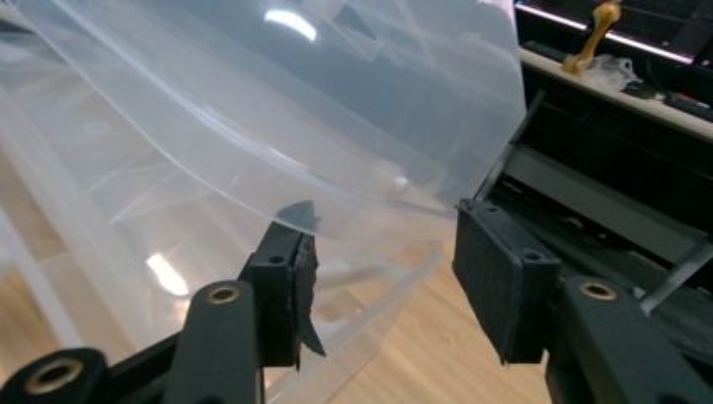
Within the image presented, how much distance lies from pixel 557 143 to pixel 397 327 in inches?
63.88

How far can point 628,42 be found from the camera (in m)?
1.172

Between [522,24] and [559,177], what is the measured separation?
0.614 metres

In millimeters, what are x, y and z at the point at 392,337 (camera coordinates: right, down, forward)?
(28, 104, 281)

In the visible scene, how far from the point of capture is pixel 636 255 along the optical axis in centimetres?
176.7

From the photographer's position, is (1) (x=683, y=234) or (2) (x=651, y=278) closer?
(1) (x=683, y=234)

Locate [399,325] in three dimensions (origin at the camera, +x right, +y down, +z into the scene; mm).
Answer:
(35, 99, 292)

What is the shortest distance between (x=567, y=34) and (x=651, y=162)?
0.647 metres

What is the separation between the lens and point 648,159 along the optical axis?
1.468 metres

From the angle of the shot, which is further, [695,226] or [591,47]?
[695,226]

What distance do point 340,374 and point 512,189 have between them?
191.7cm

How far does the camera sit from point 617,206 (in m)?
1.379

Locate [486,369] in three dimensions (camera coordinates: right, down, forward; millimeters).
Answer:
(101, 129, 281)

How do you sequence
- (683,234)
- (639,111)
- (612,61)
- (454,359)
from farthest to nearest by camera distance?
(683,234), (612,61), (639,111), (454,359)

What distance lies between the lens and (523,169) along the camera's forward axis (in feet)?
5.084

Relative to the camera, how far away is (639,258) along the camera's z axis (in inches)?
68.70

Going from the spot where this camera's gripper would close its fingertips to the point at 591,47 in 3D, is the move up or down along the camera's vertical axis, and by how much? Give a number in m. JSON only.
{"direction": "up", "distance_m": 0.446}

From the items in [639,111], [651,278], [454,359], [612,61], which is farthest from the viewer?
[651,278]

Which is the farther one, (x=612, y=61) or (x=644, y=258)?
(x=644, y=258)

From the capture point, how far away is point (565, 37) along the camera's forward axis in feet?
4.235

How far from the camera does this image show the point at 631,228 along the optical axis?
1376mm

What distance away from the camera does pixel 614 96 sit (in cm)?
90.7

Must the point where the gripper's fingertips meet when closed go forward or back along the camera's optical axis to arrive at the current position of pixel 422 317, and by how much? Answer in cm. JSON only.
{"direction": "forward", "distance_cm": 19.3}

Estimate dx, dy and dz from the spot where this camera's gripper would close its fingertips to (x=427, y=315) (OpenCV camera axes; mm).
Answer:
(52, 90, 197)

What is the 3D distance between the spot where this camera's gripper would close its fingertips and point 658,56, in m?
1.492

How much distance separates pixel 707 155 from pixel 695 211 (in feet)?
2.833

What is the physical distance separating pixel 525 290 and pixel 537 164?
5.288ft
